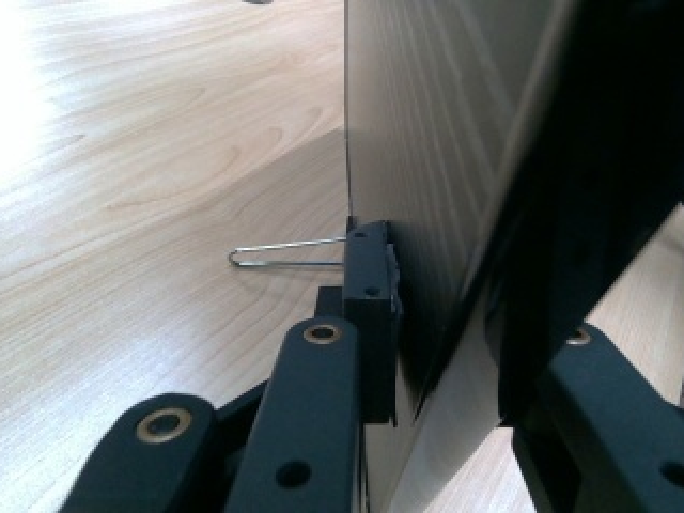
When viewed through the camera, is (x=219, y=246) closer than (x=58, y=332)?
No

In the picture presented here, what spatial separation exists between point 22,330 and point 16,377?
0.075ft

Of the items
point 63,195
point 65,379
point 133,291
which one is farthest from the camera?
point 63,195

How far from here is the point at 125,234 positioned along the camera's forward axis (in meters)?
0.267

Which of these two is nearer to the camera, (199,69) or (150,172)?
(150,172)

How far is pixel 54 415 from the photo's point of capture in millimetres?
205

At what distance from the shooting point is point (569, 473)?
65 mm

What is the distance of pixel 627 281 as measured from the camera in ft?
1.252

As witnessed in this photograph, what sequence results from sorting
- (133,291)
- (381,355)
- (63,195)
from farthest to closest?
(63,195) > (133,291) > (381,355)

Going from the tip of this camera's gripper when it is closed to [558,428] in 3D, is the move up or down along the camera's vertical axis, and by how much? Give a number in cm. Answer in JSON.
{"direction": "down", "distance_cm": 2.2}

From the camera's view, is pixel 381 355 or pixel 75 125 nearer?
pixel 381 355

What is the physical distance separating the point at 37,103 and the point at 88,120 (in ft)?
0.103

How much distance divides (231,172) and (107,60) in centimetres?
13.2

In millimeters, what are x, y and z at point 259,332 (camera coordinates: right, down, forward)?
(-44, 41, 255)

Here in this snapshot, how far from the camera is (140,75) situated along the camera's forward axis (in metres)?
0.348

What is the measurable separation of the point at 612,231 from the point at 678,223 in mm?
529

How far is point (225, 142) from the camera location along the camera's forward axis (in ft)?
1.093

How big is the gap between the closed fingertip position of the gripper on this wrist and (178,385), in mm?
160

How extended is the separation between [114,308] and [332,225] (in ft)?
0.461

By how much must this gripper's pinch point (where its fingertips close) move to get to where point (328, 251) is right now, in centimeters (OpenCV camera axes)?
(-2.5, -0.5, 19.1)

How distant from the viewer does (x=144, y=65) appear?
35.6cm

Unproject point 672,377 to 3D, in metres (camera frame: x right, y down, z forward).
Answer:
(0.246, 0.090, 0.329)

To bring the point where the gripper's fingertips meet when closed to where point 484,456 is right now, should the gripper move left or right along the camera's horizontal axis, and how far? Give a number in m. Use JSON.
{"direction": "right", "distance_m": 0.062}

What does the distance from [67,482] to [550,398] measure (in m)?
0.202

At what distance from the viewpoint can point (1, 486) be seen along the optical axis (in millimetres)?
186

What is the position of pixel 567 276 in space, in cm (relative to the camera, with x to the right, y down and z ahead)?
(2.5, 0.2, 5.0)

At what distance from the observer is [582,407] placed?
5.9cm
